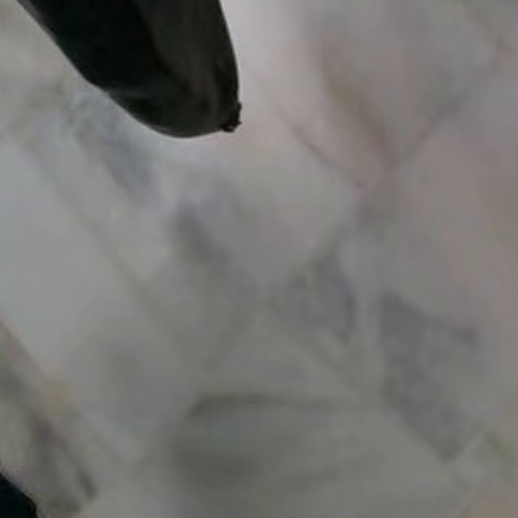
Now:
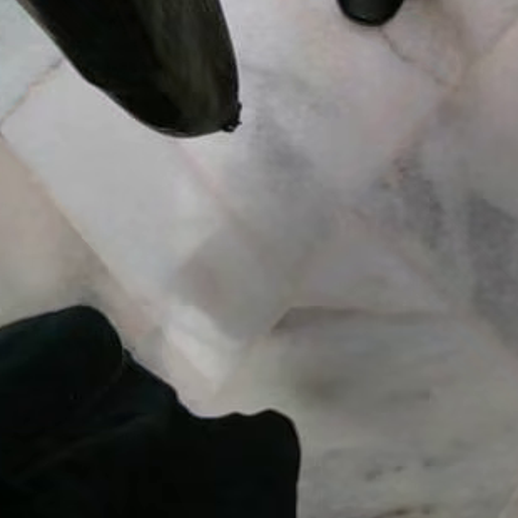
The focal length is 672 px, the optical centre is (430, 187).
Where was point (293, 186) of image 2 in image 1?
[210, 279]
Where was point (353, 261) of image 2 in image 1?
[267, 351]
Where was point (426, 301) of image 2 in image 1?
[337, 391]
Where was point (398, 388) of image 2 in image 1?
[307, 469]
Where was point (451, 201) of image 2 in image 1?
[365, 299]
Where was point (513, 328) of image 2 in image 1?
[420, 418]
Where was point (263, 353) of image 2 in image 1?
[177, 433]
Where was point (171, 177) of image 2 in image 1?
[92, 267]
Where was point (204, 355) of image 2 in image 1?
[121, 432]
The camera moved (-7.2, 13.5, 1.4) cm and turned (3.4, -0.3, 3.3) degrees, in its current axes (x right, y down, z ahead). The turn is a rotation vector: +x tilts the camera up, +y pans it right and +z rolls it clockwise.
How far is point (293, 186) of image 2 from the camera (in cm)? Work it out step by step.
In image 1: (210, 279)
Lens distortion: small
With the camera's turn undone = (210, 279) rotated by (-3.4, 0.3, -3.3) degrees = (218, 332)
Parallax in y = 332 - 186 = 146 px
Pixels from centre = 332 - 187 = 145 px
Depth = (focal length * move down - pixels from centre * move ahead) / parallax = (672 * 13.5 - 145 * 1.4) / 146 = (9072 - 203) / 146 = 8869 / 146 = 60.7 cm
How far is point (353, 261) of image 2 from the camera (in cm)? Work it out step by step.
In image 1: (267, 351)
Lens distortion: small
With the camera's turn undone = (267, 351) rotated by (-3.4, 0.3, -3.3) degrees = (279, 403)
Parallax in y = 403 - 261 = 142 px
Pixels from centre = 403 - 187 = 216 px
Depth = (focal length * move down - pixels from centre * move ahead) / parallax = (672 * 13.5 - 216 * 1.4) / 142 = (9072 - 302.4) / 142 = 8769.6 / 142 = 61.8 cm
